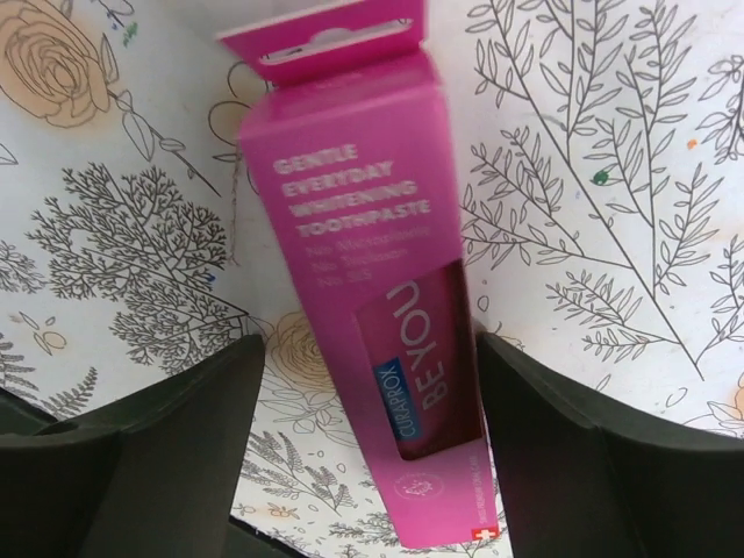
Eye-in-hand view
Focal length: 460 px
Is the separation between the magenta toothpaste box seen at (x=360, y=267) and the tool tip below 0.087 m?
Answer: Yep.
